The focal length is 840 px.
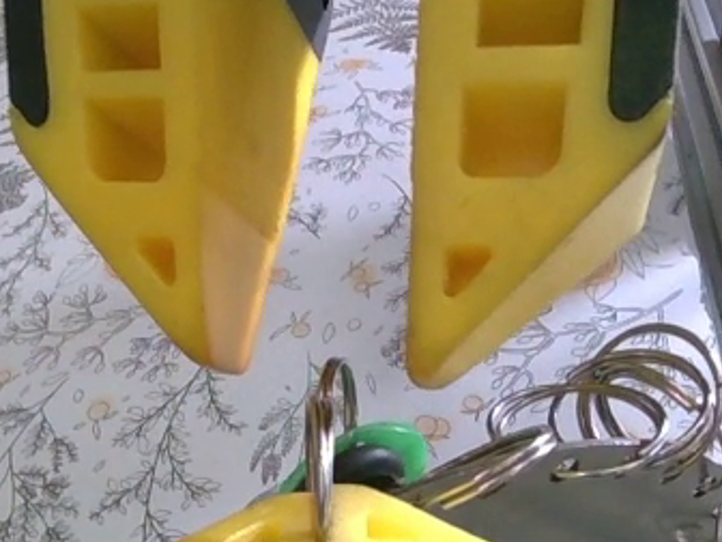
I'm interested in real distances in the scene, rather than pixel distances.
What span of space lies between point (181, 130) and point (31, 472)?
26.5 centimetres

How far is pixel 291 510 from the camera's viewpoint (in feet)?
0.280

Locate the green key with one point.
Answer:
[383,448]

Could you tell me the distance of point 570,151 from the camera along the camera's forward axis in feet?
0.282

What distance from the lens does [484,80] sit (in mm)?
87

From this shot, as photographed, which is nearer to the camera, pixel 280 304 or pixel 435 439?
pixel 435 439

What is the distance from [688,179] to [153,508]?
279 millimetres

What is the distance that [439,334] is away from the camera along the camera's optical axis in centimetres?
9.1

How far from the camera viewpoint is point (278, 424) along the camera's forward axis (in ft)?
1.055

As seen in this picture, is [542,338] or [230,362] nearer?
[230,362]

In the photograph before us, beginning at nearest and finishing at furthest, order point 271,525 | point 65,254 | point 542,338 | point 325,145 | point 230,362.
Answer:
point 271,525
point 230,362
point 542,338
point 65,254
point 325,145

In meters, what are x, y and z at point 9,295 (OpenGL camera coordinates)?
(-0.172, -0.012, -0.400)

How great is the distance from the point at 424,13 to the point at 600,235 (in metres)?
0.030

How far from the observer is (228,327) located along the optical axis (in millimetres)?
105

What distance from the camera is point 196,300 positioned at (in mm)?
98

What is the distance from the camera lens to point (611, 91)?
84 mm

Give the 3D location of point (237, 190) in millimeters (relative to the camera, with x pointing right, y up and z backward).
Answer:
(-16, 10, -107)

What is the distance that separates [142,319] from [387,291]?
0.111m
